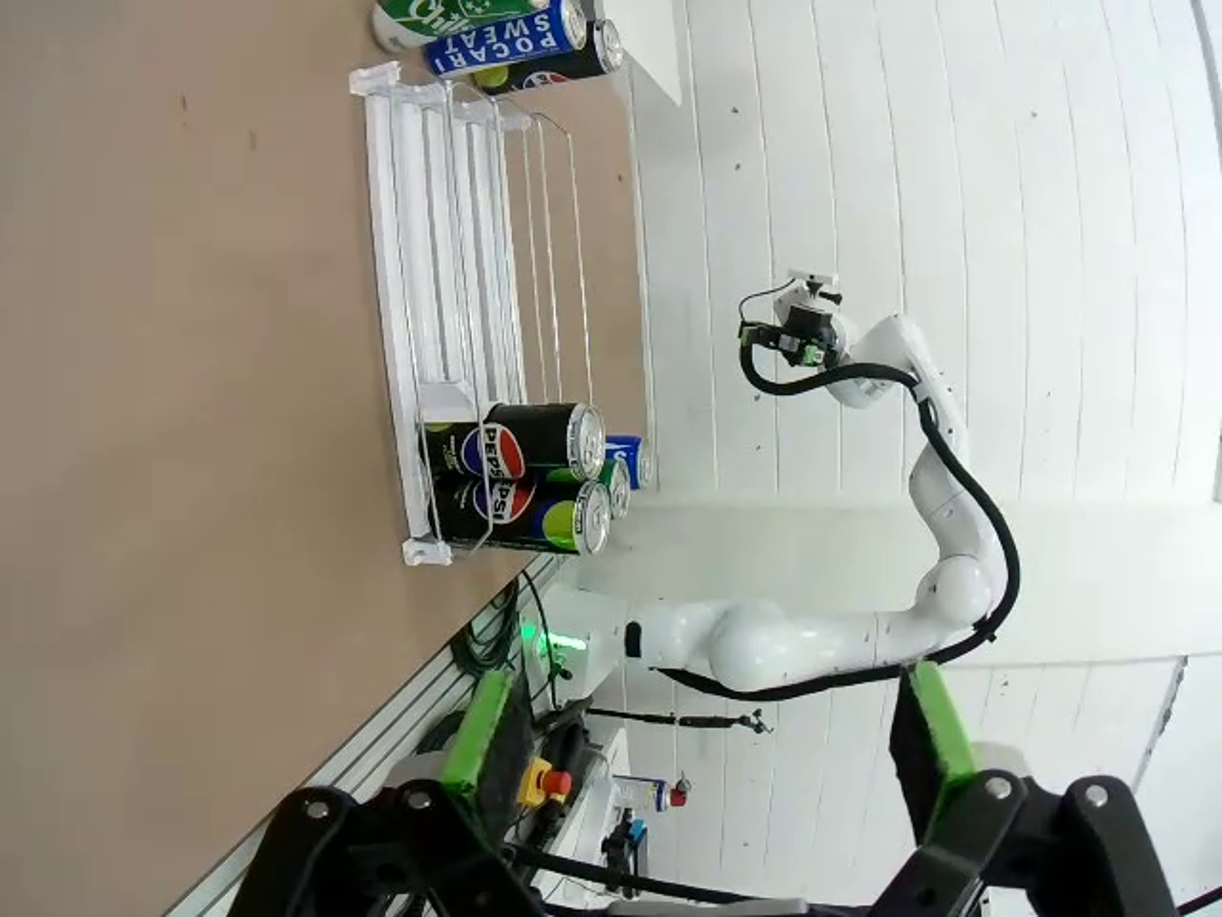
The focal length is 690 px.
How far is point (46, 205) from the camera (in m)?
0.22
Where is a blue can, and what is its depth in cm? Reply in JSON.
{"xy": [554, 29], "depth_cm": 47.1}
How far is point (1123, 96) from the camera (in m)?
1.46
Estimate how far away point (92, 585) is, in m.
0.27
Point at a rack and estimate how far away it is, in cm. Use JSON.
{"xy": [440, 142], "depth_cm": 53.0}
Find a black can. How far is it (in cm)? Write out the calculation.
Pixel: (527, 438)
Edges: (426, 441), (604, 441)
Size in the image = 604 - 426 = 178 px
Physical size ≈ 13.5 cm
Distance = focal length × physical size / size in the image = 690 × 13.5 / 178 = 52.3 cm
